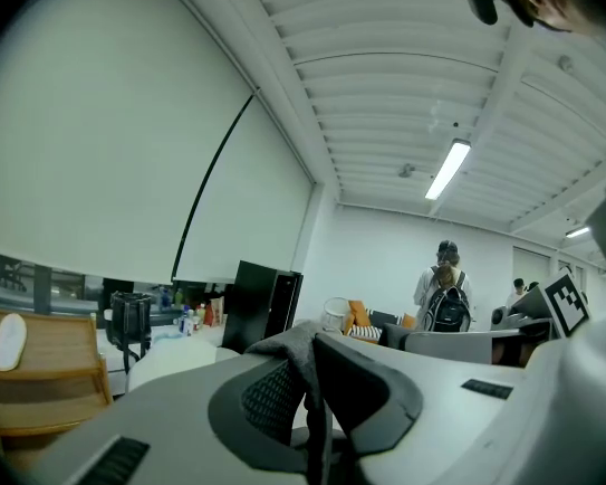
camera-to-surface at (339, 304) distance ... 3.02 m
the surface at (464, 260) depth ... 2.45 m
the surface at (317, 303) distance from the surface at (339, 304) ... 0.46 m
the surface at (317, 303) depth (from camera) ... 3.23 m
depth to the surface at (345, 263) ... 3.24 m
